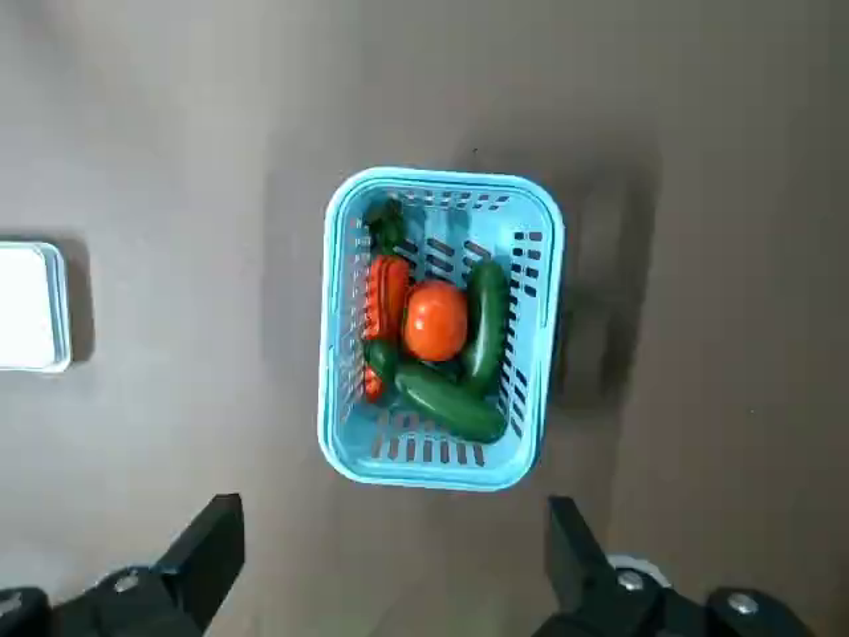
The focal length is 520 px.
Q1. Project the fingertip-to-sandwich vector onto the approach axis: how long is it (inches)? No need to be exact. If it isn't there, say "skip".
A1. skip

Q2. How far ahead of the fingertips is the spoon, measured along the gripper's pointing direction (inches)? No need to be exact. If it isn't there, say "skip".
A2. skip

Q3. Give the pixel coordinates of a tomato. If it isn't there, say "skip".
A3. (437, 323)

